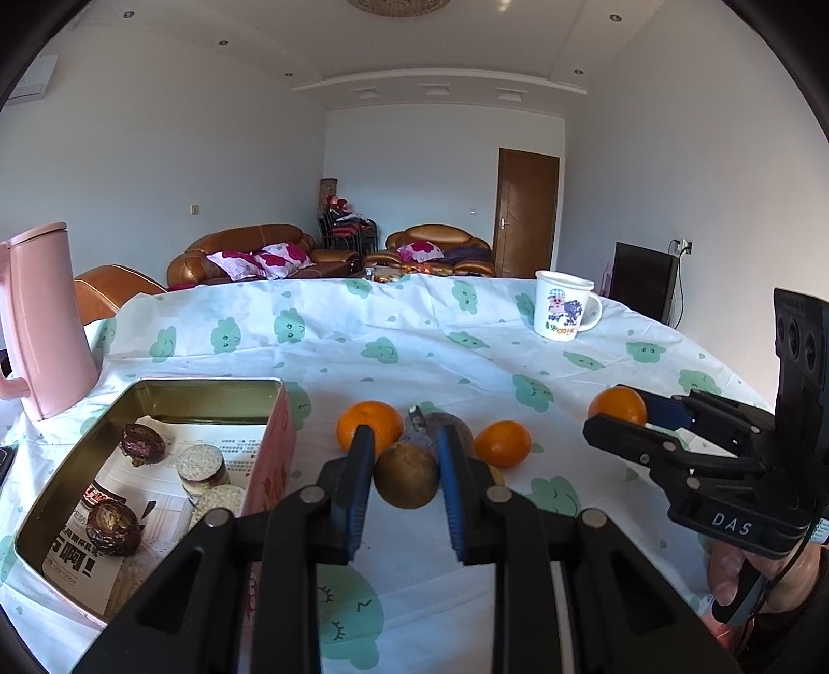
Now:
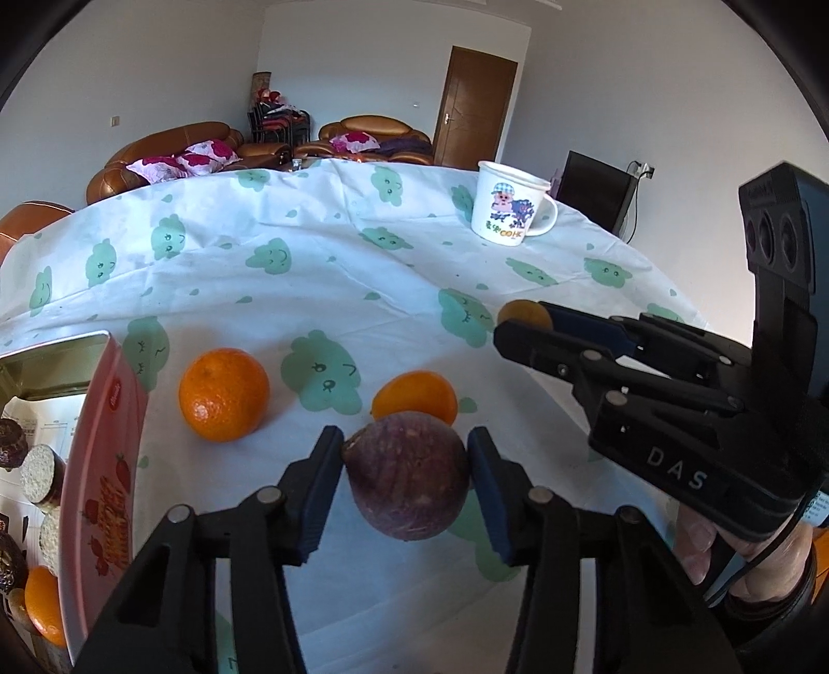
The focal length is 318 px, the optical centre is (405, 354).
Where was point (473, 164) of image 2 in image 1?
[531, 272]
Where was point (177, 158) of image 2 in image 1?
[255, 256]
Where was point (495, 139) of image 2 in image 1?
[549, 239]
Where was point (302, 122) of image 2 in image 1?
[370, 230]
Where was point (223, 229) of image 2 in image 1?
[336, 326]
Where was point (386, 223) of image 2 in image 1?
[467, 328]
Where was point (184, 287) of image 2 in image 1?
[314, 365]
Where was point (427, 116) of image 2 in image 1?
[484, 222]
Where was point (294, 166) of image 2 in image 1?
[368, 275]
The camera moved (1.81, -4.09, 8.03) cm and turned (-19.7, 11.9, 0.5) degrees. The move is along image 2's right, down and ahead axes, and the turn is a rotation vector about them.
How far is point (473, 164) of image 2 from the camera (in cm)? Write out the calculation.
In image 1: (531, 272)
Lens distortion: too large to triangulate
Estimated depth: about 368.2 cm
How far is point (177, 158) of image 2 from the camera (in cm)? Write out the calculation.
In image 1: (255, 256)
Lens distortion: too large to triangulate
Estimated depth: about 164.3 cm
